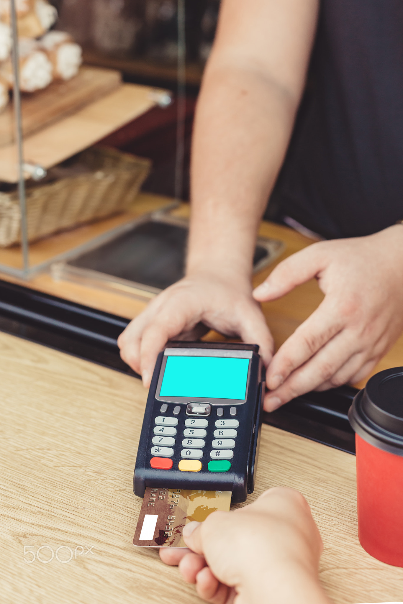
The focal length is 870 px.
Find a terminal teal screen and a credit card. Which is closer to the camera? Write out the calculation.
Terminal teal screen: pixel (205, 377), depth ≈ 56.9 cm
Credit card: pixel (174, 514), depth ≈ 51.2 cm
Compare the depths: 51.2 < 56.9
Closer to the camera: credit card
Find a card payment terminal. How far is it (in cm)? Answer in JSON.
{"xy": [203, 419], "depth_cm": 54.2}
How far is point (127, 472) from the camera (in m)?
0.554
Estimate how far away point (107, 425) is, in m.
0.595
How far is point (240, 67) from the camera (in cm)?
80.2
